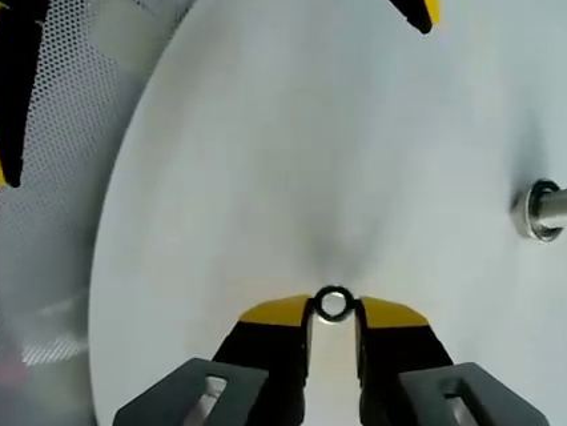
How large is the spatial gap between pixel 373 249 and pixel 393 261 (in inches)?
0.48

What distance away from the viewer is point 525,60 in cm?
12.6

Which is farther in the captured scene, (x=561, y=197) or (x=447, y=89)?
(x=447, y=89)

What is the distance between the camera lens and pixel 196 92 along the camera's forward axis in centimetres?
15.8

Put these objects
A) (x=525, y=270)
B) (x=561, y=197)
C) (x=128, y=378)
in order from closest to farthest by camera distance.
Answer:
(x=561, y=197) → (x=525, y=270) → (x=128, y=378)

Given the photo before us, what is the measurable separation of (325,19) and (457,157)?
120mm

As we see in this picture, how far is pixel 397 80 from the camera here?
14.0 centimetres

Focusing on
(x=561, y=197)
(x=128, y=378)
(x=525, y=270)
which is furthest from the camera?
(x=128, y=378)

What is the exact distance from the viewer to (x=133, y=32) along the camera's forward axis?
16.1cm

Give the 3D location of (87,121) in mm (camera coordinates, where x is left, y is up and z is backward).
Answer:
(148, 60, -165)

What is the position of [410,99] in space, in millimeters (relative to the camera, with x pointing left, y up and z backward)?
(-71, 63, -138)

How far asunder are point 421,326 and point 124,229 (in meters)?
0.165

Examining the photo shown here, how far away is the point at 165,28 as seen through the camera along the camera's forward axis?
17.2 centimetres

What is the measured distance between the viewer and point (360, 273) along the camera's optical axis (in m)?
0.134

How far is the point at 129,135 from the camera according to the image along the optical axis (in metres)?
0.164

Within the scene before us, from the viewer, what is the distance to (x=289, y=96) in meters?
0.148

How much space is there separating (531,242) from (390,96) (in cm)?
12.4

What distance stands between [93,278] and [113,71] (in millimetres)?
148

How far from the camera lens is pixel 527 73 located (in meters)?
0.126

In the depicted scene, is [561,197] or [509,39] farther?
[509,39]

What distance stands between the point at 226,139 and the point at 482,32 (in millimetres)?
192

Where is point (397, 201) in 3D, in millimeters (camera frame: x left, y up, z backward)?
(-57, 5, -134)
